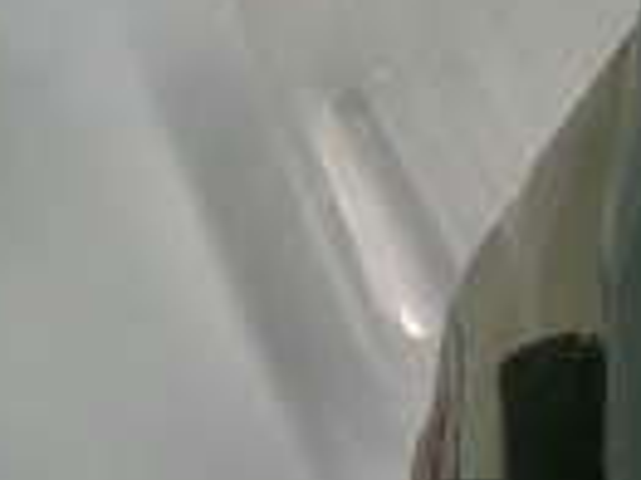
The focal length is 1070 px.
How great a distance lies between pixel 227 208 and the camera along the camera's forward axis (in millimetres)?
346

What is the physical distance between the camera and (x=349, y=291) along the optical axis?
1.058ft

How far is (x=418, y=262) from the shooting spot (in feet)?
1.067

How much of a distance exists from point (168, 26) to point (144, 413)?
150 millimetres

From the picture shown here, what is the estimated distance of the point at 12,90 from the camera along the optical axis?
15.11 inches

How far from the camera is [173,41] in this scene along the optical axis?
1.277ft

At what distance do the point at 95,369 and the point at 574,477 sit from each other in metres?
0.245

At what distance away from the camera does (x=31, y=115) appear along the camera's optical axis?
1.237 feet

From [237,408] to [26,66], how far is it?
15.5 centimetres

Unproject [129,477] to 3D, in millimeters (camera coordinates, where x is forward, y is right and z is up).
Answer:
(296, -51, -65)

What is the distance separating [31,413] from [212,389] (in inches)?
1.98

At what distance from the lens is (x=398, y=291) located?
32.0cm

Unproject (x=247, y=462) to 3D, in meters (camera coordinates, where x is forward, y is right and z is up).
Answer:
(0.294, -0.019, -0.061)

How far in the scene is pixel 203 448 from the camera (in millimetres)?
299
